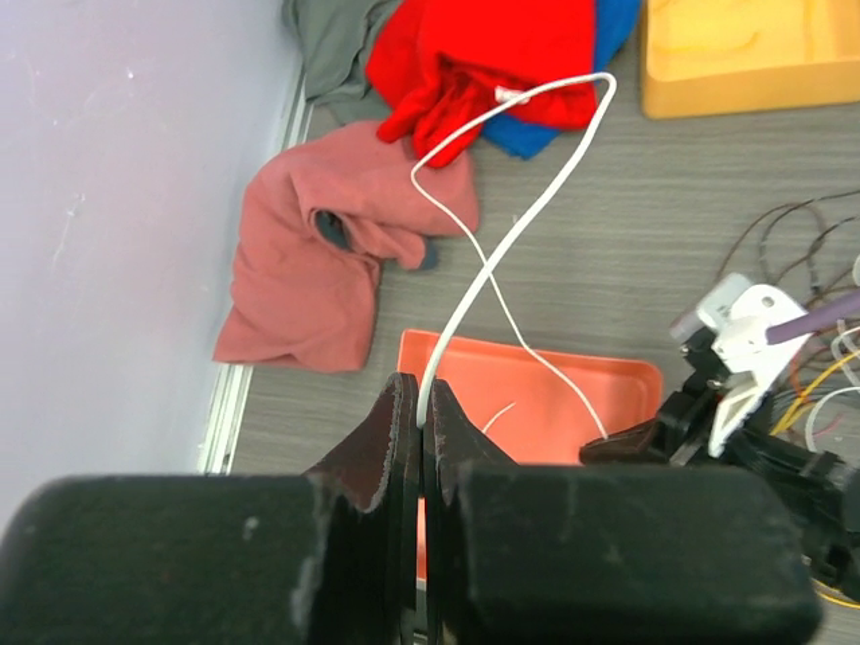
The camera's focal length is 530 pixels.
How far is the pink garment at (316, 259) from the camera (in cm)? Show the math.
Real size ~ 26.5 cm
Edges: (240, 362), (407, 140)
Size in pixels = sqrt((407 - 240)**2 + (362 - 140)**2) = 278 px
Depth = focal length * real size / size in pixels = 530 * 26.5 / 278 = 50.5 cm
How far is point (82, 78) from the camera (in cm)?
40.3
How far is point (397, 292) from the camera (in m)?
0.51
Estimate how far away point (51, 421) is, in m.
0.41
